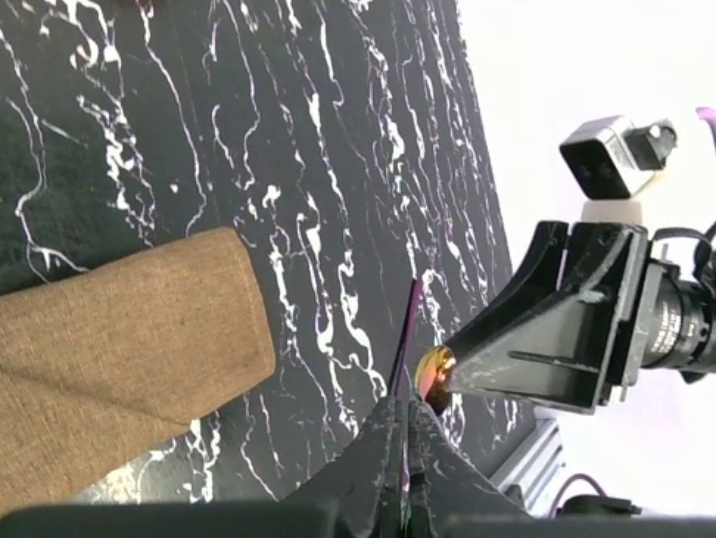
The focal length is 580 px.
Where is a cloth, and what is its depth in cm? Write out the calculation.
Location: (72, 375)
Edges: (28, 290), (125, 462)
Size in the image = sqrt((125 - 28)^2 + (462 - 290)^2) = 197 px
Real size ≈ 8.3 cm
Depth = focal length * real size / size in the image = 580 * 8.3 / 197 = 24.4 cm
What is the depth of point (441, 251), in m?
0.61
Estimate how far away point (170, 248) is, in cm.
28.4
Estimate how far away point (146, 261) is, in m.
0.27
